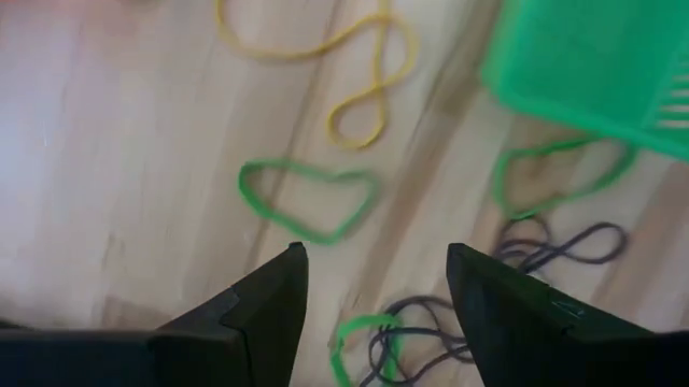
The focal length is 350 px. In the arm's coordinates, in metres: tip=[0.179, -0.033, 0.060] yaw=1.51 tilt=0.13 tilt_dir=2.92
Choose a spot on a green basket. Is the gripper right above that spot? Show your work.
Green basket: at (587, 63)
Spot straight below the gripper: (364, 203)
Error right in the image ≈ 0.106 m
Error up in the image ≈ 0.069 m
Image right, in the arm's axes = (cos(yaw), sin(yaw)) = (cos(1.51), sin(1.51)) = (0.061, 0.998)
Image up, in the arm's axes = (-sin(yaw), cos(yaw)) = (-0.998, 0.061)
Move = error right × image right + error up × image up = 0.106 × (0.061, 0.998) + 0.069 × (-0.998, 0.061) = (-0.062, 0.110) m
Goal = tip + move = (0.179, -0.033) + (-0.062, 0.110) = (0.117, 0.077) m
Length of the move = √((-0.062)² + 0.110²) = 0.126 m
Lined up (within 0.02 m)? 0.126 ≥ 0.02, so no
